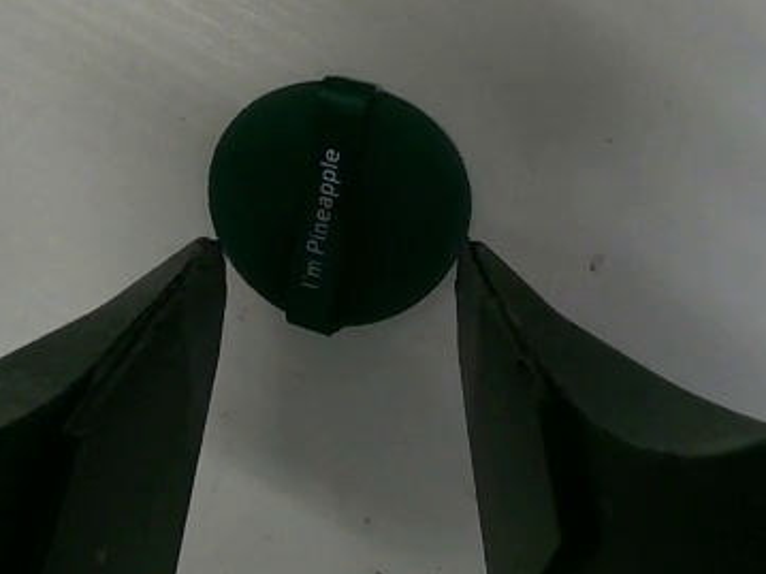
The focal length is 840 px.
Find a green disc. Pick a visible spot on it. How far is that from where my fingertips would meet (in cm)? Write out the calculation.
Where the fingertips would meet: pixel (338, 257), depth ≈ 14.9 cm
Green disc: pixel (338, 184), depth ≈ 15.9 cm
Forward = object depth − fingertip depth = 15.9 − 14.9 = 1.0 cm
Right of the fingertips ≈ -0.1 cm
Down from the fingertips ≈ -1.3 cm
Straight-line distance = √(forward² + right² + down²) = √(1.0² + (-0.1)² + (-1.3)²) = 1.6 cm
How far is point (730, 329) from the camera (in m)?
0.17
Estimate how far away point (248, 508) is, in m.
0.21
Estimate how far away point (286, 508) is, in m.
0.20
